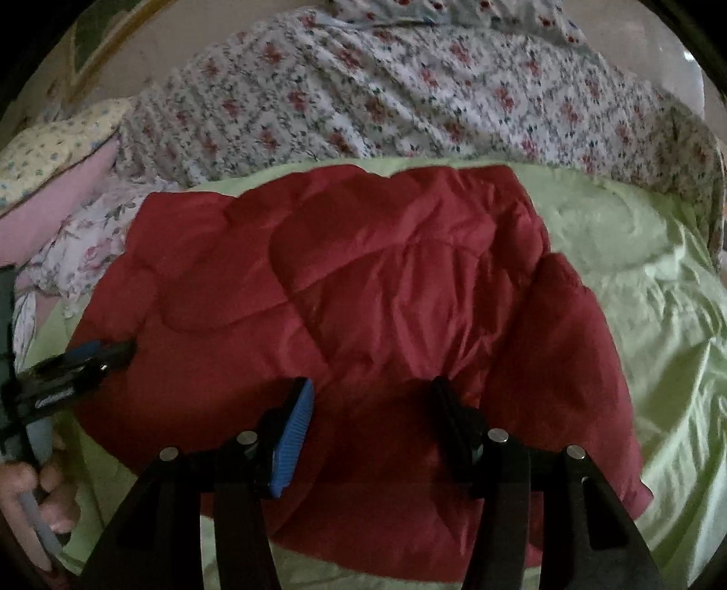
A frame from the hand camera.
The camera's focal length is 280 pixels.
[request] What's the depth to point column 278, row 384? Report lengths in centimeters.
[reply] 11.4cm
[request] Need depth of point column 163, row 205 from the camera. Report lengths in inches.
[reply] 9.8in
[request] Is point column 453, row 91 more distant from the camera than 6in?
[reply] yes
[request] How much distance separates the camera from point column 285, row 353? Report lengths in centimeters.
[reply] 12.2cm
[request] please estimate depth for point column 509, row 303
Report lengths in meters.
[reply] 0.131m
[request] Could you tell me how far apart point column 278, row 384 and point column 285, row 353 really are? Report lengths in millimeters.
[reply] 15mm
